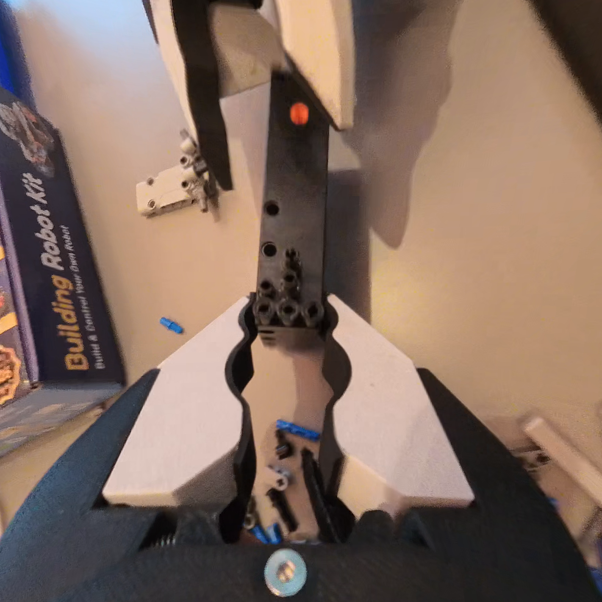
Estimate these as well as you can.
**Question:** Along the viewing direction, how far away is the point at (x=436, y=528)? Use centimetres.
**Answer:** The point at (x=436, y=528) lies at roughly 5.5 cm from the camera.

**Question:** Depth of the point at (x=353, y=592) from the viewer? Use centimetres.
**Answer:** The point at (x=353, y=592) sits 4.3 cm from the camera.

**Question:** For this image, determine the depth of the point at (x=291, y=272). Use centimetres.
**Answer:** Along the camera's viewing axis, the point at (x=291, y=272) is 11.9 cm out.

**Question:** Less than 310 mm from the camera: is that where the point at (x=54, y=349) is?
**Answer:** Yes

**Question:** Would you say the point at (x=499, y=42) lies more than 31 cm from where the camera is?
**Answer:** No

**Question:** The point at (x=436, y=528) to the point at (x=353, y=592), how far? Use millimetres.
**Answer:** The 3D distance between the point at (x=436, y=528) and the point at (x=353, y=592) comes to 20 mm.

